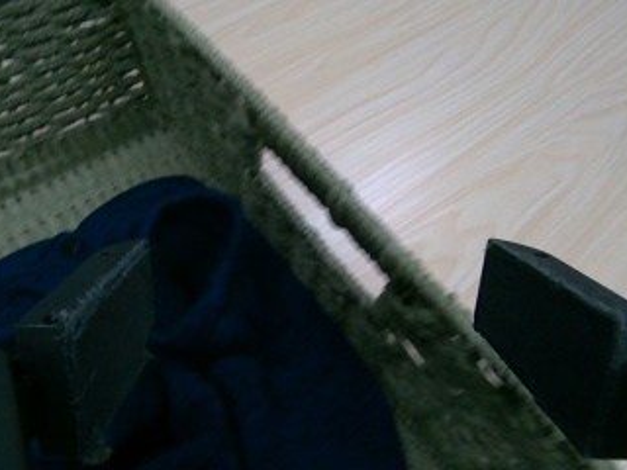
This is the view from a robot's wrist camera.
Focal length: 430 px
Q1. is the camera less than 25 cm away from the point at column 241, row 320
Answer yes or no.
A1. Yes

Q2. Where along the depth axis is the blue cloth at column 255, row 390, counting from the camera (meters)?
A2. 0.178 m

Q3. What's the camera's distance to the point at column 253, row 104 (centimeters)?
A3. 16.6 cm

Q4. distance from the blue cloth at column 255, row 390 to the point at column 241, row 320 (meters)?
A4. 0.030 m

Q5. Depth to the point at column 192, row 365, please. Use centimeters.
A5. 17.7 cm

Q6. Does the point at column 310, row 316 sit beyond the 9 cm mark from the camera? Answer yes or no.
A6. Yes

